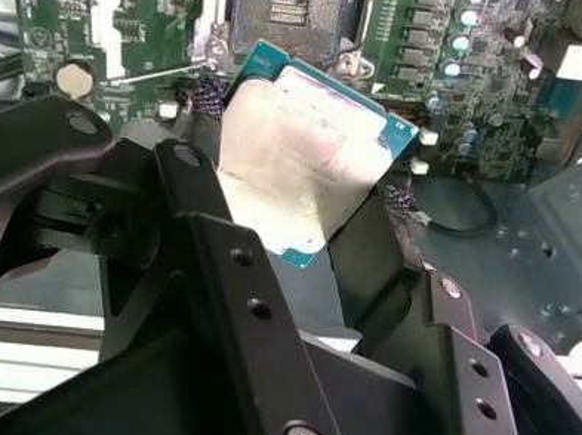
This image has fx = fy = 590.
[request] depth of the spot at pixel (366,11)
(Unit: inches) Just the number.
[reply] 11.9
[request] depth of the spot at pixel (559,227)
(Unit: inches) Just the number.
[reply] 11.7
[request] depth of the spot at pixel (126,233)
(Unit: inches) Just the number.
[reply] 4.2
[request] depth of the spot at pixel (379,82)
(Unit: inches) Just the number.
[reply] 13.0
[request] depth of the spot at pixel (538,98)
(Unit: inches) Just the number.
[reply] 13.4
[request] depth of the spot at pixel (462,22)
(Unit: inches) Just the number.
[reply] 12.1
